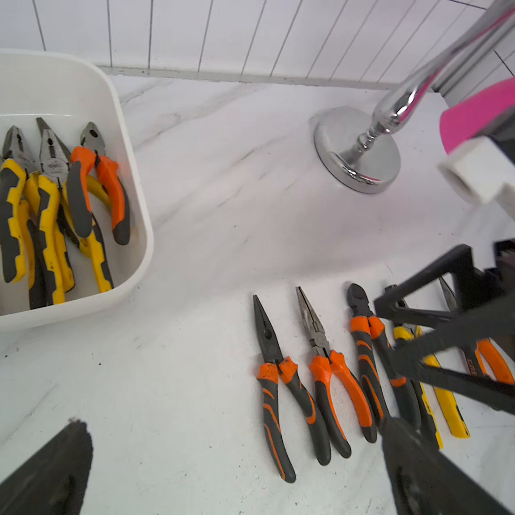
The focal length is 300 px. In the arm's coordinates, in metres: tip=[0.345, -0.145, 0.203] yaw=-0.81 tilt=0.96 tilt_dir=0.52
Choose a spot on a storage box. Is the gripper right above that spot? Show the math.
Storage box: at (6, 87)
Where the gripper would land: (158, 422)
Error right in the image ≈ -0.182 m
Error up in the image ≈ 0.287 m
Image right, in the arm's axes = (cos(yaw), sin(yaw)) = (cos(-0.81), sin(-0.81)) = (0.689, -0.724)
Image up, in the arm's axes = (-sin(yaw), cos(yaw)) = (0.724, 0.689)
Move = error right × image right + error up × image up = -0.182 × (0.689, -0.724) + 0.287 × (0.724, 0.689) = (0.082, 0.330) m
Goal = tip + move = (0.345, -0.145) + (0.082, 0.330) = (0.427, 0.185) m
Distance to move = √(0.082² + 0.330²) = 0.340 m
Lined up (within 0.02 m)? 0.340 ≥ 0.02, so no
